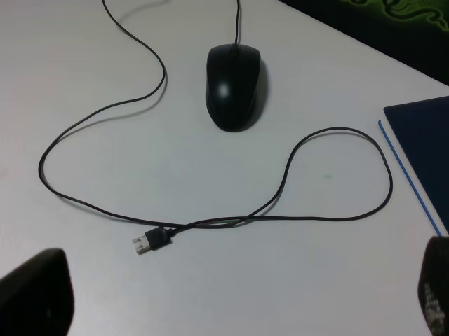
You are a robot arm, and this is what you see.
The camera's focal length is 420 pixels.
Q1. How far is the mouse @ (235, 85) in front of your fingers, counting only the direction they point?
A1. 0.304 meters

